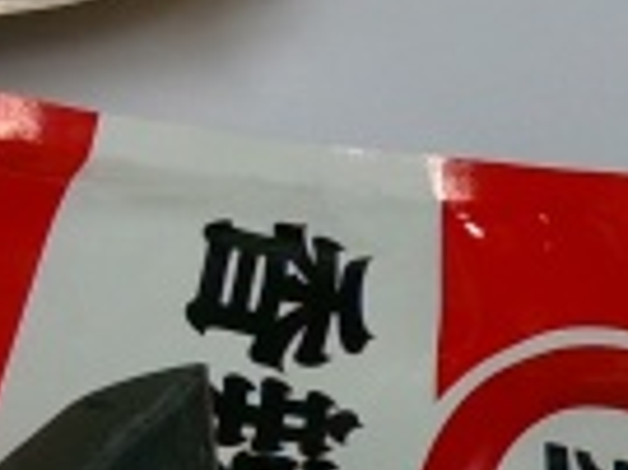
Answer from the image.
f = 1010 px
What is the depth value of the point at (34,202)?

6.3 in

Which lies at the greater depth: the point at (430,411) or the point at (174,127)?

the point at (174,127)

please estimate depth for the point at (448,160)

7.2 in

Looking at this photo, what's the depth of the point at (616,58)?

8.0 in

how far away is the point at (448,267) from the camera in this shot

6.6 in

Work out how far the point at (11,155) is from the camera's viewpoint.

6.7 in

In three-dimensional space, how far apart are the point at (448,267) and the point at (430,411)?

1.1 in

